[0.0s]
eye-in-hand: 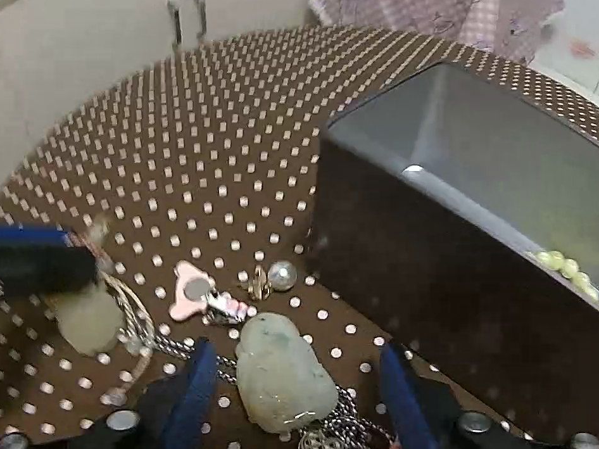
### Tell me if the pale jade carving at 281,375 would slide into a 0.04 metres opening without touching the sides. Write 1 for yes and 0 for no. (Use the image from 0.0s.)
1

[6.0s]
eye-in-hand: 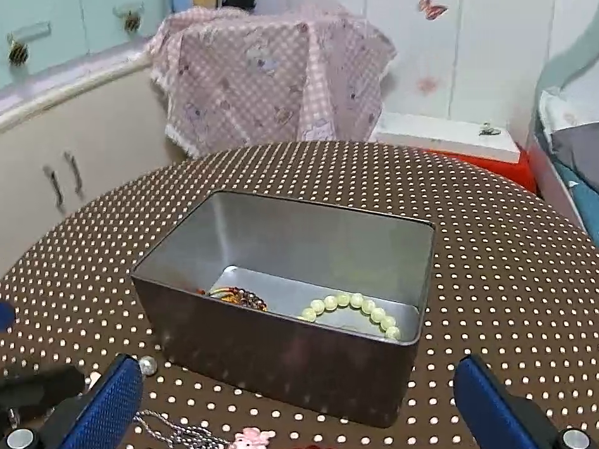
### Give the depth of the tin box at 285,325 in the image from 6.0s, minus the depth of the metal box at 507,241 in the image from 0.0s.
0.072 metres.

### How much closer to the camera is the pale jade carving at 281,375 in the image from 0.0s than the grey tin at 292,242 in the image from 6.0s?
0.135 metres.

